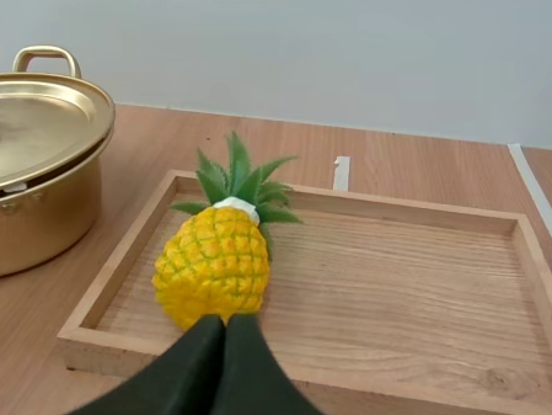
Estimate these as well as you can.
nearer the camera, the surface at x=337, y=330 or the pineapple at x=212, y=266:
pineapple at x=212, y=266
